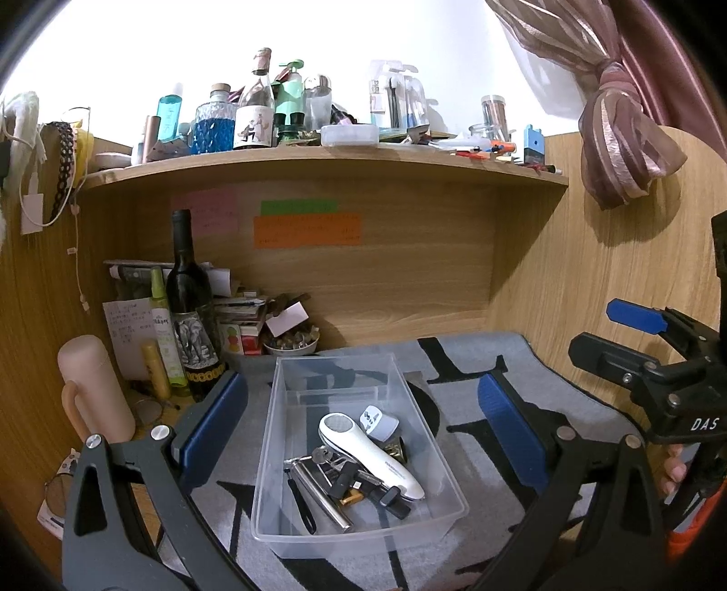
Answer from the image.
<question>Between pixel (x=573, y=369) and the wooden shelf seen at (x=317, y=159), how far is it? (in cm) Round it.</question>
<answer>Around 52 centimetres, point to point.</answer>
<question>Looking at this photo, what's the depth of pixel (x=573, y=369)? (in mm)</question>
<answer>The camera is 384 millimetres from pixel (x=573, y=369).</answer>
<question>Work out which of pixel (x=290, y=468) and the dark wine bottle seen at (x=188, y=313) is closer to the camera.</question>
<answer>Pixel (x=290, y=468) sits closer.</answer>
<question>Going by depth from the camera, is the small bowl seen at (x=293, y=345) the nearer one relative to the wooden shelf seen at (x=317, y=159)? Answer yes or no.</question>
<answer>No.</answer>
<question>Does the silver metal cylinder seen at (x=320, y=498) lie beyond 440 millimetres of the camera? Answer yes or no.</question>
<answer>No.</answer>
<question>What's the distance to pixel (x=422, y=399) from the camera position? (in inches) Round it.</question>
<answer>16 inches.</answer>
